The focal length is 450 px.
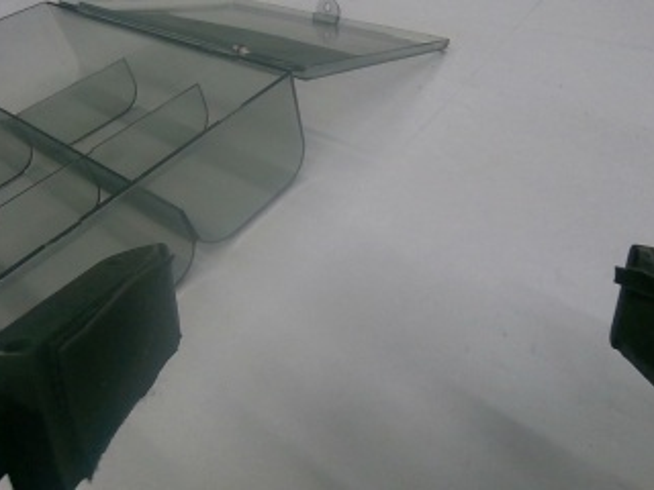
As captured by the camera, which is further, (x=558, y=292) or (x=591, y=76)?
(x=591, y=76)

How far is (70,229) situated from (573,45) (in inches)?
10.10

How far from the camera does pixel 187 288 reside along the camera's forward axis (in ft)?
0.517

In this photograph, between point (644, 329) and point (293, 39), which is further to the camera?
point (293, 39)

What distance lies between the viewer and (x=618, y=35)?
0.238 meters

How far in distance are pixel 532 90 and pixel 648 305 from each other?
0.173 meters

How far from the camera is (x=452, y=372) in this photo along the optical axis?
12.4 cm

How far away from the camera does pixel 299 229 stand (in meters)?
0.169

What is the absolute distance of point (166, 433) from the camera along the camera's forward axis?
0.408 ft

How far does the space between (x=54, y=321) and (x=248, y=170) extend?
0.111m

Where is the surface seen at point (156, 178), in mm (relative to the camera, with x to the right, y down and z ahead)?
(-51, -20, 136)

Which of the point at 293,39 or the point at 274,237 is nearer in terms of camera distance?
the point at 274,237

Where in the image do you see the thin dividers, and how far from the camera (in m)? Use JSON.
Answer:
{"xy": [78, 154], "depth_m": 0.183}

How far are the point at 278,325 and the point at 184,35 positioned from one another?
135mm

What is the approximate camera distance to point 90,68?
0.275m

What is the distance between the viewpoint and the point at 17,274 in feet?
0.373

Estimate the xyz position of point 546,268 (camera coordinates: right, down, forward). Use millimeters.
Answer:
(73, 8, 143)

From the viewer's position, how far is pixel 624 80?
20.9cm
